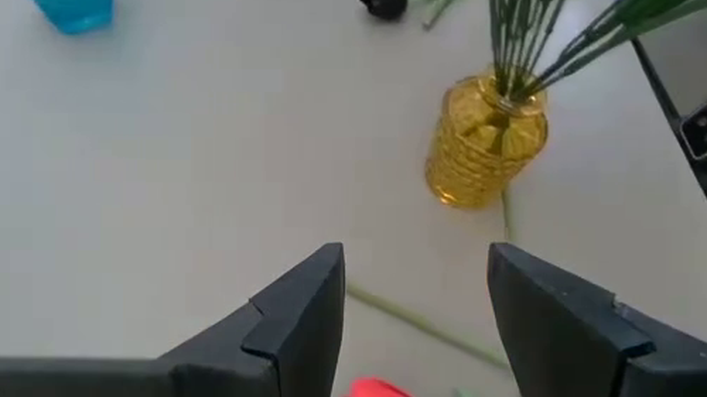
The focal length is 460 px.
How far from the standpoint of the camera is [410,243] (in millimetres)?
327

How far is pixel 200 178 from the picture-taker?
0.33 m

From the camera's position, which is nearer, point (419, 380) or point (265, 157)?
point (419, 380)

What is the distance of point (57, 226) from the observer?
11.69 inches

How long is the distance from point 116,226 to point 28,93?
13.9 cm

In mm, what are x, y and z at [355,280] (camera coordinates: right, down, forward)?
(2, 54, 304)

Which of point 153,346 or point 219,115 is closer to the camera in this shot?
point 153,346

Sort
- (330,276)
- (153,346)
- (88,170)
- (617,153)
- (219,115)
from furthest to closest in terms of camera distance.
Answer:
1. (617,153)
2. (219,115)
3. (88,170)
4. (153,346)
5. (330,276)

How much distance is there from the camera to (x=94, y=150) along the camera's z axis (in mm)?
331

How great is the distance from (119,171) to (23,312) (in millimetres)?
105

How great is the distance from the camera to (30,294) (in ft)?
0.89

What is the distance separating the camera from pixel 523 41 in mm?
249

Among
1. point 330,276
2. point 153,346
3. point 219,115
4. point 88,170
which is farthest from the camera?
point 219,115

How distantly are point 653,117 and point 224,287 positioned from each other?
0.43 metres

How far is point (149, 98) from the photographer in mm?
363

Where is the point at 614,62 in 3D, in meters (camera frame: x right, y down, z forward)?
(0.285, -0.148, 0.481)

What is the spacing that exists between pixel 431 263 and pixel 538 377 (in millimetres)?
241

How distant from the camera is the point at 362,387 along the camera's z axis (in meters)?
0.24

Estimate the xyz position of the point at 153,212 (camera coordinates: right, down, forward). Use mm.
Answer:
(-133, 9, 311)

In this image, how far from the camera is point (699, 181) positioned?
1.316 ft

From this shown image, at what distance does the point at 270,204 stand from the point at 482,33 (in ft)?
0.99

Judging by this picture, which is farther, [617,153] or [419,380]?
[617,153]

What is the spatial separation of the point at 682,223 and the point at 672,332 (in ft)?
1.29
